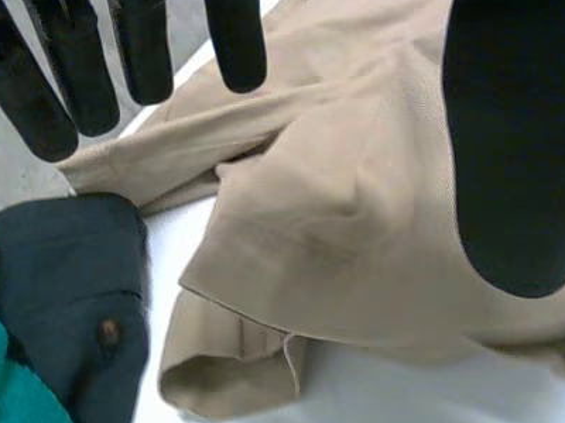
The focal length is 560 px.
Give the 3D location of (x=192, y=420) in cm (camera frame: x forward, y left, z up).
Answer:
(26.2, 4.4, -10.2)

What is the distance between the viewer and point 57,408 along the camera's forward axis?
10.51 inches

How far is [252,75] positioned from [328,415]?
14.2cm

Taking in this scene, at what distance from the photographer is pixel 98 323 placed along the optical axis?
31.6 centimetres

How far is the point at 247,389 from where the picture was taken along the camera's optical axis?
0.252 metres

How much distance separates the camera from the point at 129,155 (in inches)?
15.41

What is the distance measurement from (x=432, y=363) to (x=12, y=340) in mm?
227

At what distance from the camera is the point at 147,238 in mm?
403

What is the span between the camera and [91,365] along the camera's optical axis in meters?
0.302

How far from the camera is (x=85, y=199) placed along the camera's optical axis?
38.9cm

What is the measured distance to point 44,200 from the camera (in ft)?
1.237

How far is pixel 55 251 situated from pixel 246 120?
154 mm

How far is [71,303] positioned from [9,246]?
0.208 ft

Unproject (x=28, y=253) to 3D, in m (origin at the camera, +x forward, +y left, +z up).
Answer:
(0.342, 0.163, -0.027)

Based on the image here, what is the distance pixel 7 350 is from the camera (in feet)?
0.960

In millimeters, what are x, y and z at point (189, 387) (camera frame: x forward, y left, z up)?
(261, 45, -85)
